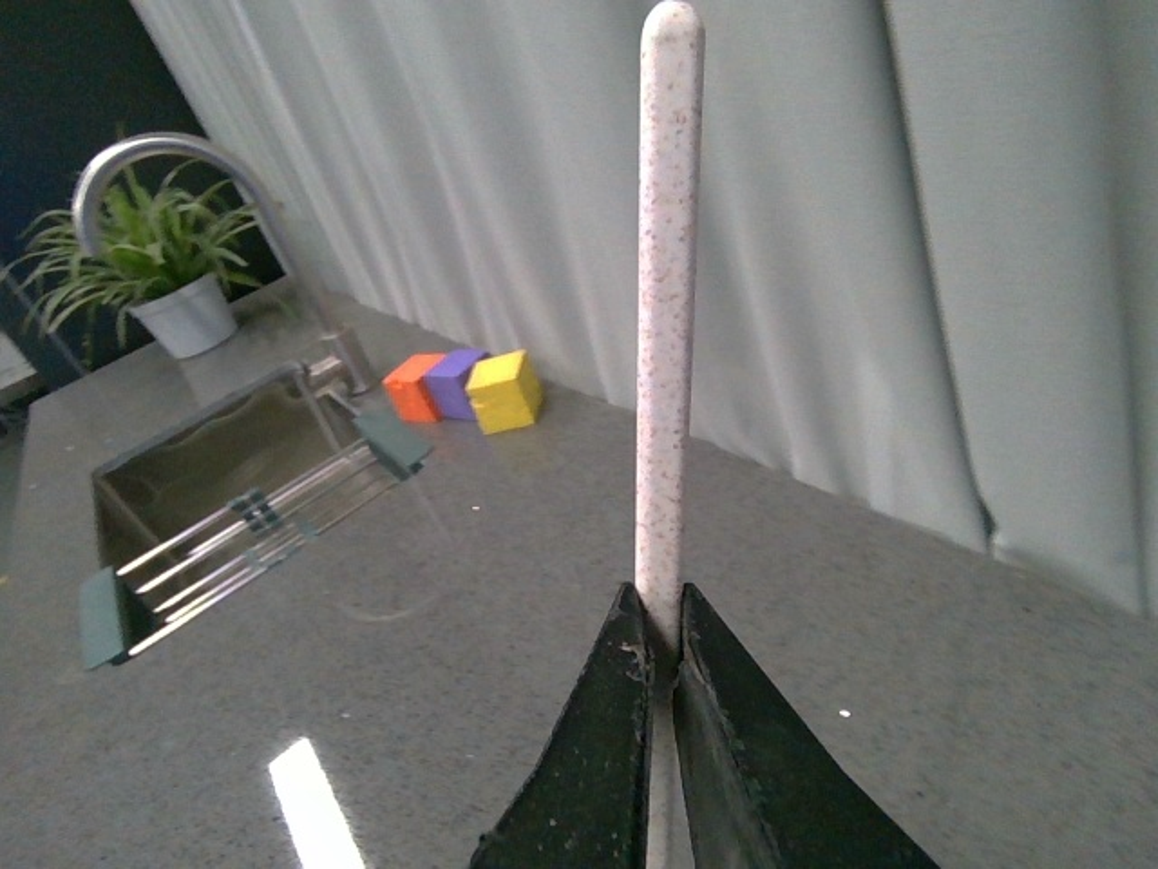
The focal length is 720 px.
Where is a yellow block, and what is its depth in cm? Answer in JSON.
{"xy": [503, 390], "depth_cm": 76.2}
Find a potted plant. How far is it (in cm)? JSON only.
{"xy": [167, 267], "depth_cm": 135.9}
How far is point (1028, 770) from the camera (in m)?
0.338
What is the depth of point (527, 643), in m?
0.519
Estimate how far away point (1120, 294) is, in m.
0.330
